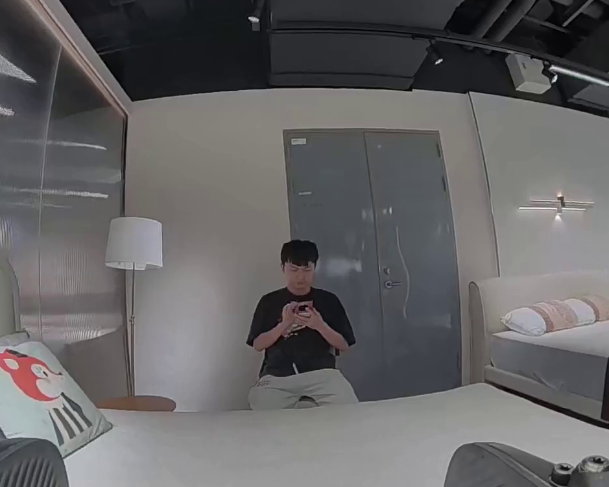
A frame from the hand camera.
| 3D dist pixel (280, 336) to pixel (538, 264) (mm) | 2800 |
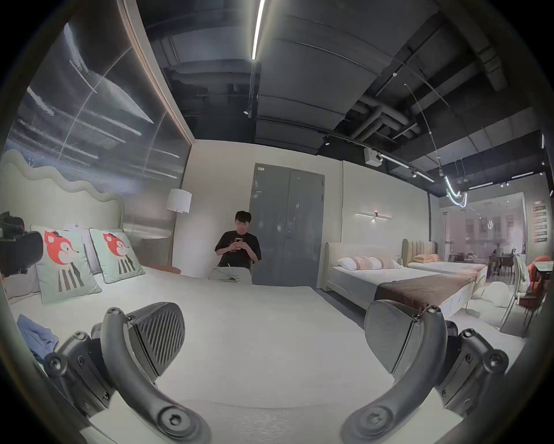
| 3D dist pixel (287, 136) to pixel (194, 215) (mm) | 2278 |
